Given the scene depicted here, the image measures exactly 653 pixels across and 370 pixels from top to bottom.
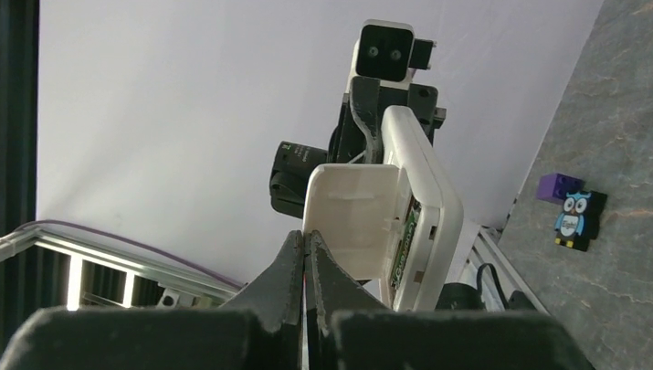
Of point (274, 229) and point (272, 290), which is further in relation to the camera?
point (274, 229)

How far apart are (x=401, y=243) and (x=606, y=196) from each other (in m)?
0.429

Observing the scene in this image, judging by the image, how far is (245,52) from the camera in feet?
2.351

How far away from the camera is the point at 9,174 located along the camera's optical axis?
2155 millimetres

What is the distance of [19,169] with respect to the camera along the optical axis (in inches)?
84.33

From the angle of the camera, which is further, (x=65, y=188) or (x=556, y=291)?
(x=65, y=188)

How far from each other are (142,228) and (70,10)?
0.443m

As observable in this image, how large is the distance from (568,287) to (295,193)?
0.351 meters

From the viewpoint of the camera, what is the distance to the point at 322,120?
2.421 ft

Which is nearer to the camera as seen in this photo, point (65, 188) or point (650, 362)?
point (650, 362)

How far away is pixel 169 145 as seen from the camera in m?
0.776

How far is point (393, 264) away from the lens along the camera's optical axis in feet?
0.473

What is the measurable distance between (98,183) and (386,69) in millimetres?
728

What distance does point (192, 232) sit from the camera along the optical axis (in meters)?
0.824

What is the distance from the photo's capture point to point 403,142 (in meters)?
0.165

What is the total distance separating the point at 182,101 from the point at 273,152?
0.657 feet

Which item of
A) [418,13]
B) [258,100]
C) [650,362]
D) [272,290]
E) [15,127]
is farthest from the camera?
[15,127]

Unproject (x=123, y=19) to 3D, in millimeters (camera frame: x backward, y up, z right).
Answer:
(-715, 306, -375)

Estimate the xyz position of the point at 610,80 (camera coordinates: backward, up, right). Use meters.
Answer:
(-0.511, 0.131, 0.357)

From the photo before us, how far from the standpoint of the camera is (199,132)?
76.4 centimetres

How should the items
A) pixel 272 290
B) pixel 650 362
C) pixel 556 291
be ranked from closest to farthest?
pixel 272 290, pixel 650 362, pixel 556 291

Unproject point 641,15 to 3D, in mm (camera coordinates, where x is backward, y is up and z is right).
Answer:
(-491, 203, 377)

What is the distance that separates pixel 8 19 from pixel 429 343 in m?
2.598
